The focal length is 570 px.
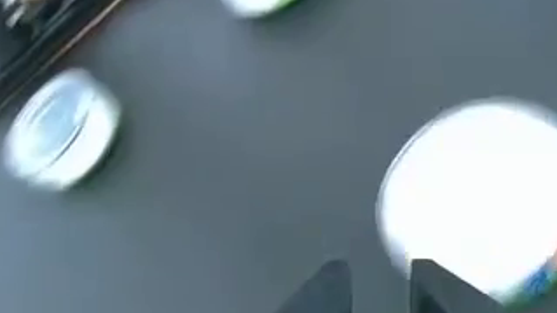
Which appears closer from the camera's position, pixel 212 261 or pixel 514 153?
pixel 514 153

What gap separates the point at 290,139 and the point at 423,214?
129mm

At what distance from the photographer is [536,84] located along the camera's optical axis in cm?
28.4

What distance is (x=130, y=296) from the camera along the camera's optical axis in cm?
35.8

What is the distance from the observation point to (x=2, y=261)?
0.446 m

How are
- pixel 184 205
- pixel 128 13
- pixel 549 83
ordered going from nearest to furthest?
pixel 549 83
pixel 184 205
pixel 128 13

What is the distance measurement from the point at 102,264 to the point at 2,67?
271 millimetres

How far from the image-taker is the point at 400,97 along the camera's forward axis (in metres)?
0.326

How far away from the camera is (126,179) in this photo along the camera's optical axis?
0.417 meters

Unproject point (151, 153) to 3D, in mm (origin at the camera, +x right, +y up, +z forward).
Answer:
(-91, 2, 418)

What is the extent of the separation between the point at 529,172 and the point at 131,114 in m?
0.314

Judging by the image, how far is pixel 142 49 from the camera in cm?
49.0

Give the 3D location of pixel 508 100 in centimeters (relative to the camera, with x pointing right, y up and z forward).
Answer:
(12.0, 2.9, 28.8)

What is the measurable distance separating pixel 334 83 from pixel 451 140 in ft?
0.382

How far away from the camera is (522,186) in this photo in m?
0.227

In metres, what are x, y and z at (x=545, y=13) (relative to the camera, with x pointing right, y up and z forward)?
(0.146, 0.078, 0.303)

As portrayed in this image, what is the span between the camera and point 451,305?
0.264 feet

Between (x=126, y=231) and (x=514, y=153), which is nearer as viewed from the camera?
(x=514, y=153)

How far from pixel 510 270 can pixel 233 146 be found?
0.210 meters

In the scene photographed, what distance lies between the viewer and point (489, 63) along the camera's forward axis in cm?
30.6

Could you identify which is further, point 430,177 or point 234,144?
point 234,144

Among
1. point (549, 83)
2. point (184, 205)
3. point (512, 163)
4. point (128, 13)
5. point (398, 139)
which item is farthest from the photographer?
point (128, 13)

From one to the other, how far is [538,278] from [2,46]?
1.697 feet
